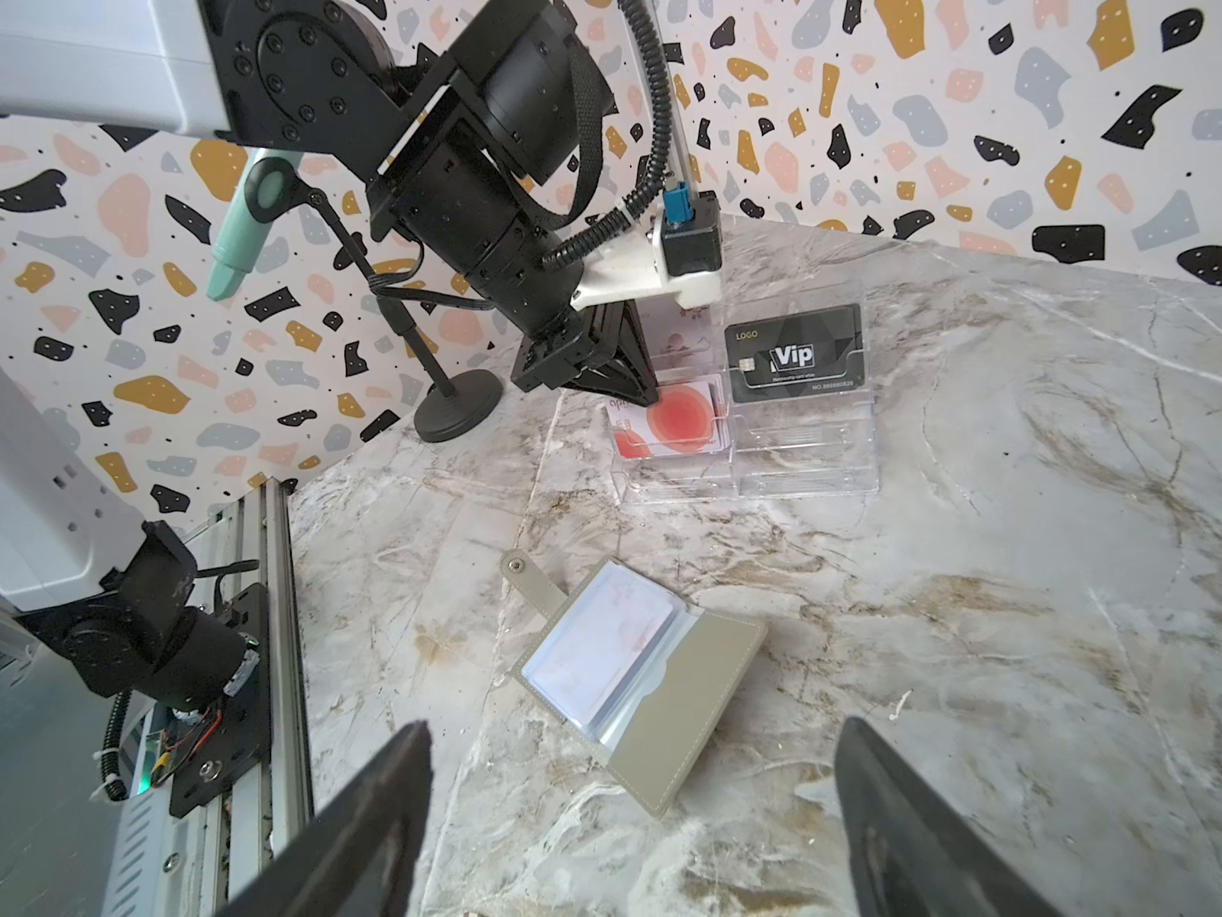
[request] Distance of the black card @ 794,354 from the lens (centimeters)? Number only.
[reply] 37
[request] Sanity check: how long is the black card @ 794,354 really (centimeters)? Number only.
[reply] 9
